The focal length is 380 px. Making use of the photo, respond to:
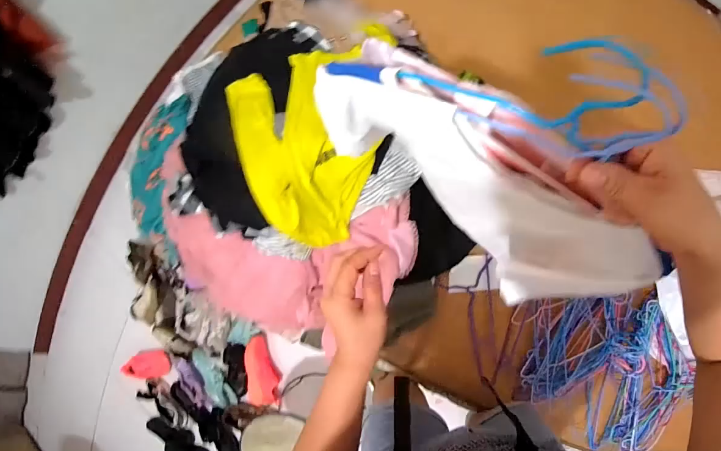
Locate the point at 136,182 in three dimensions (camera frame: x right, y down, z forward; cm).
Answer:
(-67.1, -10.0, 96.2)

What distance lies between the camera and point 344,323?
0.39 metres

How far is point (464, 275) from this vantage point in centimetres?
86.0

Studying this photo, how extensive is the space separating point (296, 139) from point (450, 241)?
16.06 inches

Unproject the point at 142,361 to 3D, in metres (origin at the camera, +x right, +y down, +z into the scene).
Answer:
(-0.936, 0.573, 1.310)

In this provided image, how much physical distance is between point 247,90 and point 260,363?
0.93m

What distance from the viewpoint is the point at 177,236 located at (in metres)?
0.86

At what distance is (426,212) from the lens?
84.0 centimetres

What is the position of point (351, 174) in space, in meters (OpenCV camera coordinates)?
(-0.019, -0.105, 0.784)

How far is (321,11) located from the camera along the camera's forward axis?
998 millimetres

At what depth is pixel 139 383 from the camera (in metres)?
1.26

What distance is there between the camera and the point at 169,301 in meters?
1.36

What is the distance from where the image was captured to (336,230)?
0.81 m

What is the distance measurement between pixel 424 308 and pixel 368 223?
9.15 inches

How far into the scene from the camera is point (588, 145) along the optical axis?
0.20 meters

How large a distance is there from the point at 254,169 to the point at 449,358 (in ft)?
1.92
